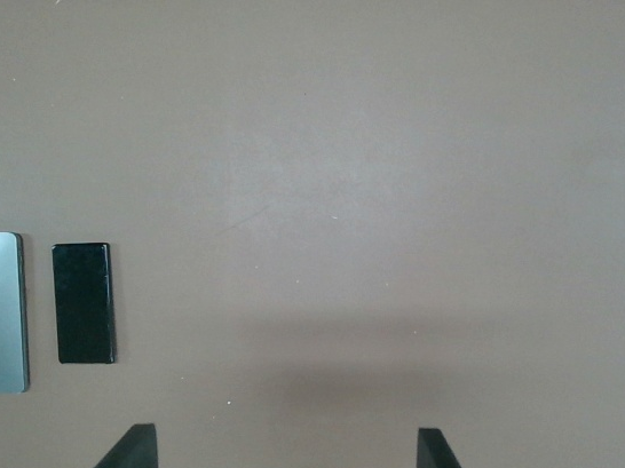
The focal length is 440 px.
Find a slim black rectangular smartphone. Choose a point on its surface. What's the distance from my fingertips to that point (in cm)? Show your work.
Where the fingertips would meet: at (291, 437), depth ≈ 16.4 cm
Slim black rectangular smartphone: at (82, 277), depth ≈ 56.4 cm
Forward = object depth − fingertip depth = 56.4 − 16.4 = 40.0 cm
Right of the fingertips ≈ -29.4 cm
Down from the fingertips ≈ -5.8 cm
Straight-line distance = √(forward² + right² + down²) = √(40.0² + (-29.4)² + (-5.8)²) = 50.0 cm
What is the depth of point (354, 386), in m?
0.574
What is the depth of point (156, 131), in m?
0.555
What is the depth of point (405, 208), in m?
0.554
